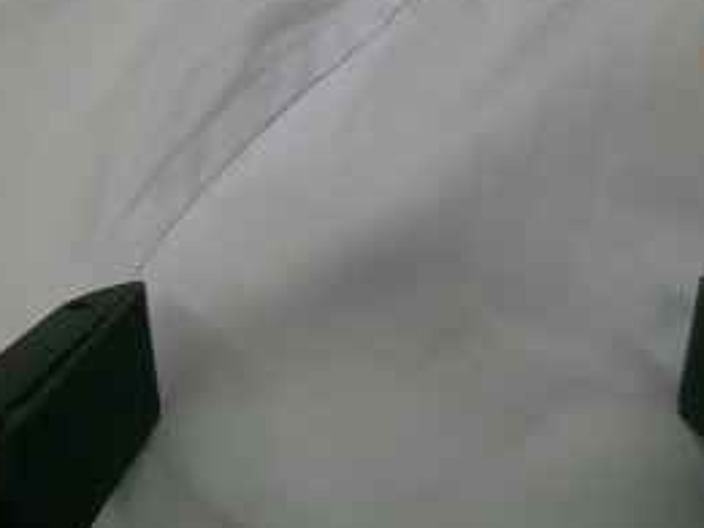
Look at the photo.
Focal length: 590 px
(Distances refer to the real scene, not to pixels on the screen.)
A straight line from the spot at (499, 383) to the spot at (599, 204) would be 0.04 meters long.
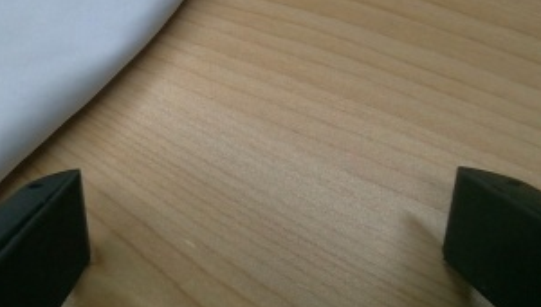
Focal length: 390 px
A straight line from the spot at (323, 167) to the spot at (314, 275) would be 0.03 meters long.
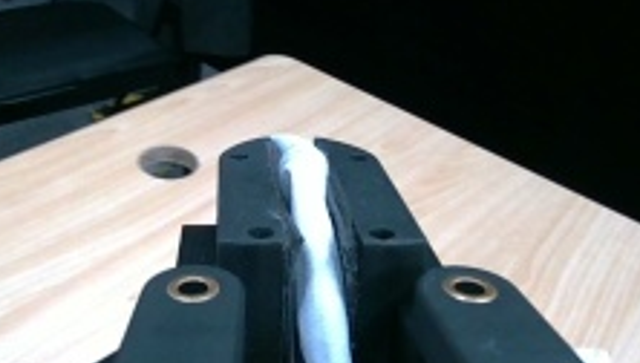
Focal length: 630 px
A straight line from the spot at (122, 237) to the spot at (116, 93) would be 0.78 meters long.
